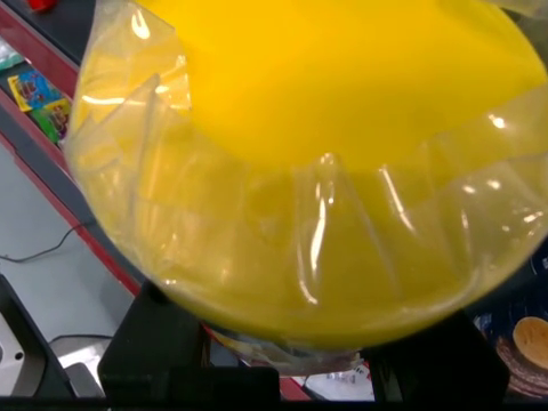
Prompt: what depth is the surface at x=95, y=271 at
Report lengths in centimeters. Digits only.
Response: 120.7

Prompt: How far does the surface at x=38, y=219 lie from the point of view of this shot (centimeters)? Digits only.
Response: 125.2

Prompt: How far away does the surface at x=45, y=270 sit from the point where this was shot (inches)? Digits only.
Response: 47.3

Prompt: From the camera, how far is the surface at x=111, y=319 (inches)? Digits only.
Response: 45.3

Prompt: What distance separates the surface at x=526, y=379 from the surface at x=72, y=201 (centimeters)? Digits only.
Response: 127.7

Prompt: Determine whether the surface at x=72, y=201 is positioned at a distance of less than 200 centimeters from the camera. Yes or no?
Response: Yes.

